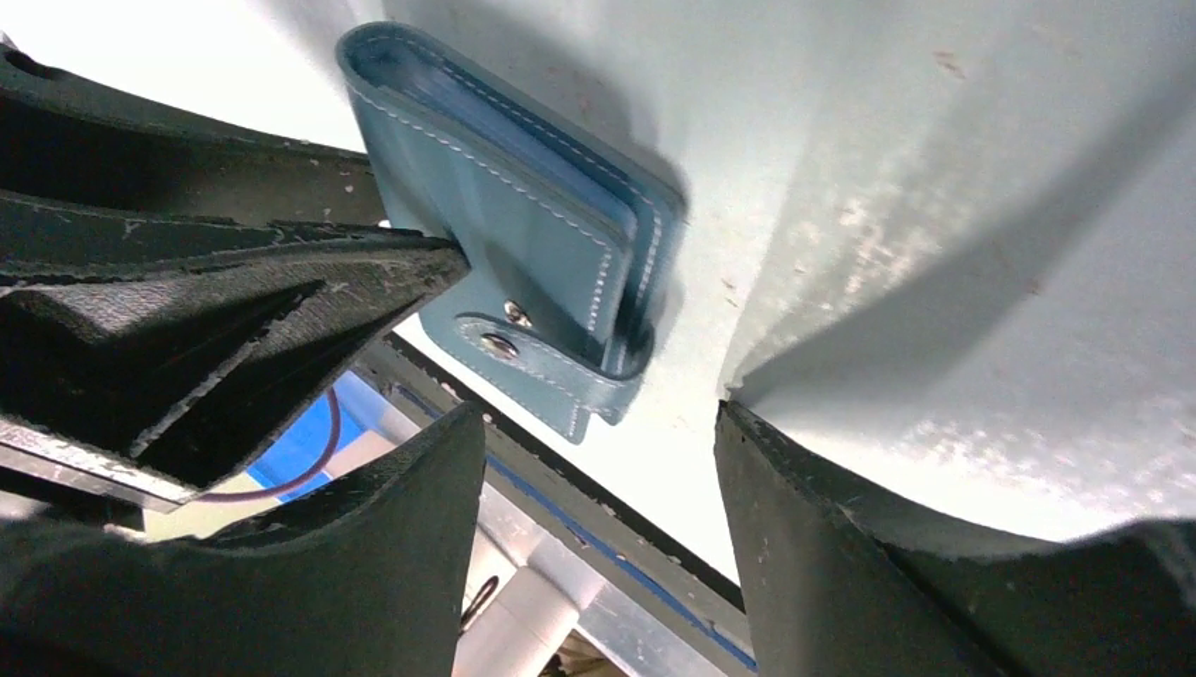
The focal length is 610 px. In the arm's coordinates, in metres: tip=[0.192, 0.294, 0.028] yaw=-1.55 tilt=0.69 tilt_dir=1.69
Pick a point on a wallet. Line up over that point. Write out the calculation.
Wallet: at (499, 179)
Going straight down, the gripper lands at: (603, 408)
Gap right in the image ~ -0.024 m
Gap up in the image ~ 0.058 m
Image right, in the arm's axes = (cos(yaw), sin(yaw)) = (cos(-1.55), sin(-1.55)) = (0.021, -1.000)
Image up, in the arm's axes = (-sin(yaw), cos(yaw)) = (1.000, 0.021)
Move = gap right * image right + gap up * image up = -0.024 * (0.021, -1.000) + 0.058 * (1.000, 0.021) = (0.057, 0.025) m
Goal = tip + move = (0.192, 0.294) + (0.057, 0.025) = (0.249, 0.319) m
Distance to move = sqrt(0.057**2 + 0.025**2) = 0.062 m
Lined up already (within 0.02 m)? 0.062 >= 0.02, so no
